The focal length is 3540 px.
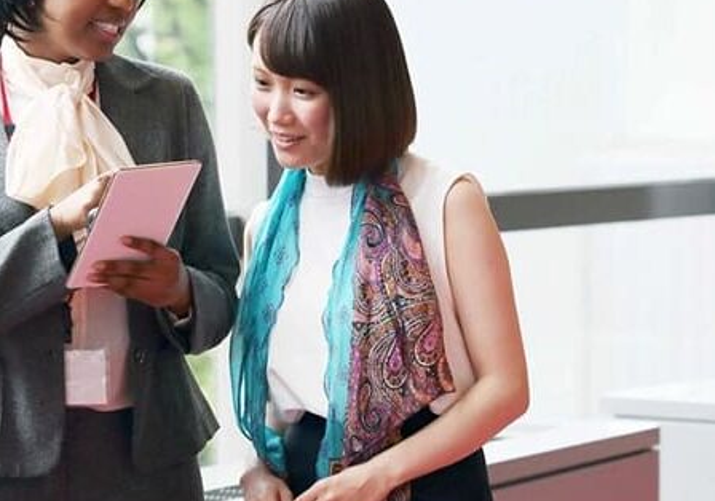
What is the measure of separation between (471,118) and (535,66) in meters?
0.37

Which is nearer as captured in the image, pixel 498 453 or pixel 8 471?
pixel 8 471

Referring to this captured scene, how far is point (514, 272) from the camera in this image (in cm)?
963

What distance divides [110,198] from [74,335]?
15.8 inches

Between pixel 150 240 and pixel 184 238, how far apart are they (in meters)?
0.42

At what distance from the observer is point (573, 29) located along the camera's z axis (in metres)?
9.97

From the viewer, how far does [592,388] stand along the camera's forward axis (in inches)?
398

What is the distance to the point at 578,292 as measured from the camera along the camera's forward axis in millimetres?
10069

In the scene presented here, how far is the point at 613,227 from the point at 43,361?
5.82 metres

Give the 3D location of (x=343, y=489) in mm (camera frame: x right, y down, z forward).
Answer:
(-18, 317, 4706)

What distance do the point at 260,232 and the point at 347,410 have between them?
0.38 metres

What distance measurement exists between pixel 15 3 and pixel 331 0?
0.43 meters

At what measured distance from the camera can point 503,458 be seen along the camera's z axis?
732 cm

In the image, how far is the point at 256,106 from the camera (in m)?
4.80

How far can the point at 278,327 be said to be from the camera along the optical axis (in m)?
4.86

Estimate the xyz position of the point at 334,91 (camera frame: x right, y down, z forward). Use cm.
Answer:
(-3, -21, 472)

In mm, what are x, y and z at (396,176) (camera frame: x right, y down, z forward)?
(54, -102, 4864)

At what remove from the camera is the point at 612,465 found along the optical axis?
7.83m

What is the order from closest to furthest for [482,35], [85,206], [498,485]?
1. [85,206]
2. [498,485]
3. [482,35]

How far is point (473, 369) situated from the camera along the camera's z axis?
4.82m

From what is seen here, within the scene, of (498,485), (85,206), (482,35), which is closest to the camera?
(85,206)

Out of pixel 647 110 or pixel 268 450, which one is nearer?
pixel 268 450

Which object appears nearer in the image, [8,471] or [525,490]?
[8,471]
